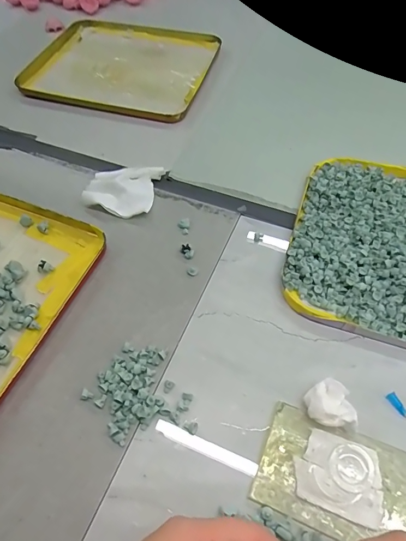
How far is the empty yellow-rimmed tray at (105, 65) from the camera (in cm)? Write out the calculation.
Opposite edges: (14, 83), (221, 40)
Real span ≈ 30.0 cm
Apparent span = √((221 - 14)² + (83 - 40)²) = 211 px
Focal length ≈ 390 px
Depth = focal length × real span / apparent span = 390 × 30.0 / 211 = 55.5 cm
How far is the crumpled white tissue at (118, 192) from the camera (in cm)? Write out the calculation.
Opposite edges: (81, 195), (154, 192)
Real span ≈ 8.0 cm
Apparent span = √((154 - 81)² + (195 - 192)²) = 73 px
Depth = focal length × real span / apparent span = 390 × 8.0 / 73 = 42.7 cm
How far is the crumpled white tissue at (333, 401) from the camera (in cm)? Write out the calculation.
Opposite edges: (306, 411), (356, 412)
Real span ≈ 3.7 cm
Apparent span = √((356 - 306)² + (412 - 411)²) = 50 px
Depth = focal length × real span / apparent span = 390 × 3.7 / 50 = 28.9 cm
